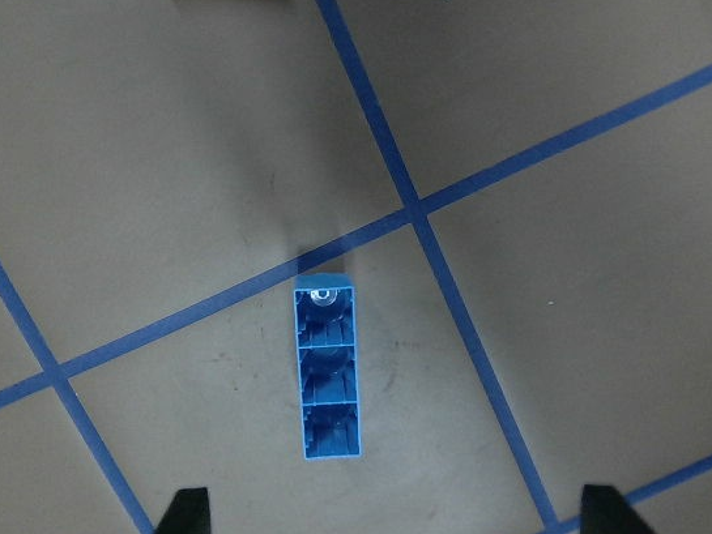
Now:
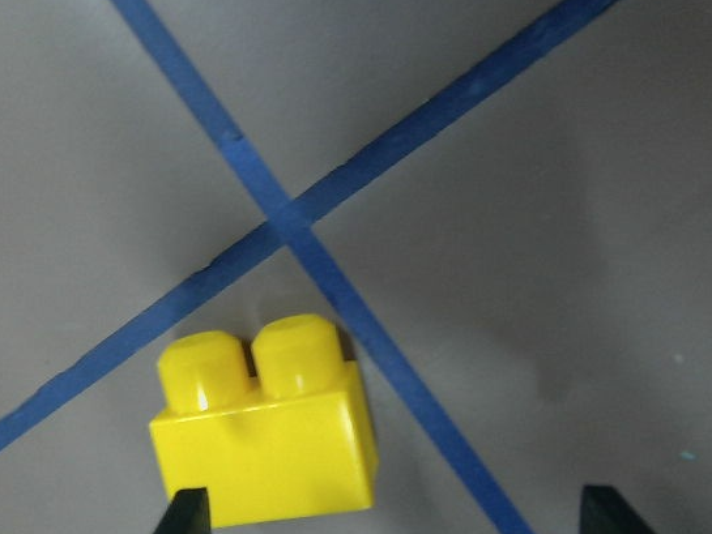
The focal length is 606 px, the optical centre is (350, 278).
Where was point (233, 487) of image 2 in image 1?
out of view
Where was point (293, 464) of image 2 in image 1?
out of view
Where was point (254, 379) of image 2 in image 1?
out of view
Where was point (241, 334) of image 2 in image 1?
out of view
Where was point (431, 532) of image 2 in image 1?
[292, 29]
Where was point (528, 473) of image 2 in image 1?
out of view
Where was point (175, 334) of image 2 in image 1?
out of view
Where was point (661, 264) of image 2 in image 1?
out of view
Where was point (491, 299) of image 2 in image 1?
out of view
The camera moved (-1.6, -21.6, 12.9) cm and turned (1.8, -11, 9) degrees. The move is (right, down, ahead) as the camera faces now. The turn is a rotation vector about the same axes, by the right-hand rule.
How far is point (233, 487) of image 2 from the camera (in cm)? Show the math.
Same point in image 1: out of view, so can't triangulate
Estimated depth ≈ 18.4 cm
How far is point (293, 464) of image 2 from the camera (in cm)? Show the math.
Same point in image 1: out of view, so can't triangulate
Estimated depth ≈ 18.1 cm
